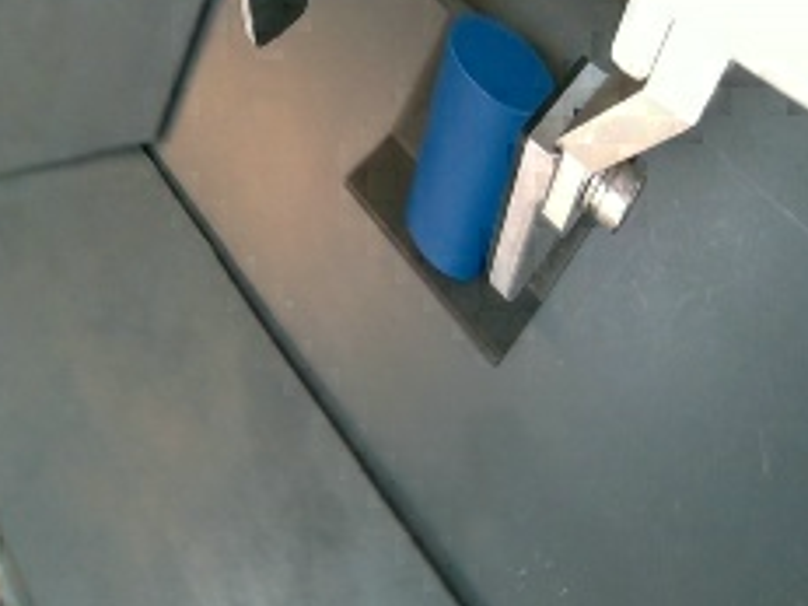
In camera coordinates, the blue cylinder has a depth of 22.7 centimeters.
